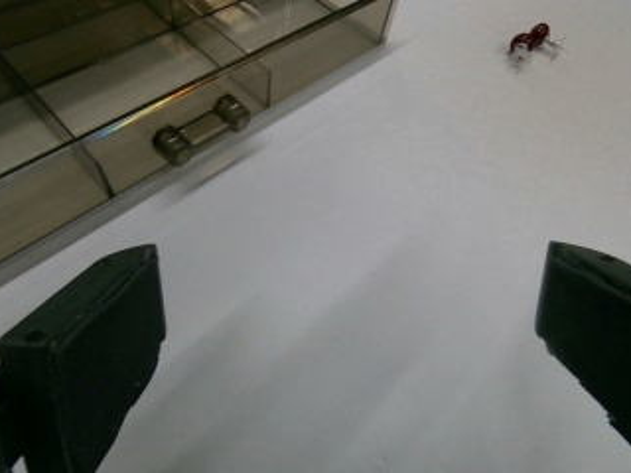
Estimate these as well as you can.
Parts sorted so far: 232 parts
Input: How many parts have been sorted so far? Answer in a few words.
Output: 232 parts
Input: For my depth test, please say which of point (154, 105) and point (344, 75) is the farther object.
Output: point (344, 75)
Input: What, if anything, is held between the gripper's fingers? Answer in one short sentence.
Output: The gripper is not holding anything.
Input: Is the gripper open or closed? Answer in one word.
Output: Open
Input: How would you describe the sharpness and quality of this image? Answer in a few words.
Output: Slightly soft and grainy
